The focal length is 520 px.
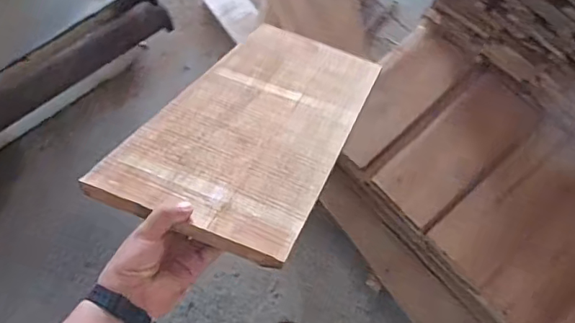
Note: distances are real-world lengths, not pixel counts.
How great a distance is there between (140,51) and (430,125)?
104.7cm

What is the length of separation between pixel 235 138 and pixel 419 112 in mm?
896

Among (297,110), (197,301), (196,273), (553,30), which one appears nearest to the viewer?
(196,273)

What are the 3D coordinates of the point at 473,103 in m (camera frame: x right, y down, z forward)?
(0.510, -0.160, 1.424)

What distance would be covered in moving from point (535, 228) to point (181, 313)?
1008 mm

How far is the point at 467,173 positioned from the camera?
1397mm

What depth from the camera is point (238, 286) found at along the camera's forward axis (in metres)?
1.550

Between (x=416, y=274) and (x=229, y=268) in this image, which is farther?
(x=229, y=268)

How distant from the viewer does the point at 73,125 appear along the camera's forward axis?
1815 mm

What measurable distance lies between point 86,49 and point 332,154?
0.530 m

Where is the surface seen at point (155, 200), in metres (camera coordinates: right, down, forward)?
(-0.144, 0.042, 0.565)

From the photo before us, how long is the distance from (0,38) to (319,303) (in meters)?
1.041

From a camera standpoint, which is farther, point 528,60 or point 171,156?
point 528,60

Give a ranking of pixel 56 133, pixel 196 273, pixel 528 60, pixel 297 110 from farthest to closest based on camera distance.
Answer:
1. pixel 56 133
2. pixel 528 60
3. pixel 297 110
4. pixel 196 273

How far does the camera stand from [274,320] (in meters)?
1.491

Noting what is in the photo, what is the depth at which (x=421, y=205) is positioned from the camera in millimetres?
1415

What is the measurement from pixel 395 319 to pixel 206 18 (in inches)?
47.43

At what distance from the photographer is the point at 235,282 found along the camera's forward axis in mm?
1556

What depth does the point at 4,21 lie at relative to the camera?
1126 millimetres

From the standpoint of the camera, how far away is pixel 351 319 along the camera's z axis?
4.819 feet

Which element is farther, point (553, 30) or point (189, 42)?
point (189, 42)

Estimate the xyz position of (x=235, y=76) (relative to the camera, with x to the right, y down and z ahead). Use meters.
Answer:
(-0.078, -0.130, 0.786)

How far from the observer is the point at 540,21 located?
122.2 centimetres
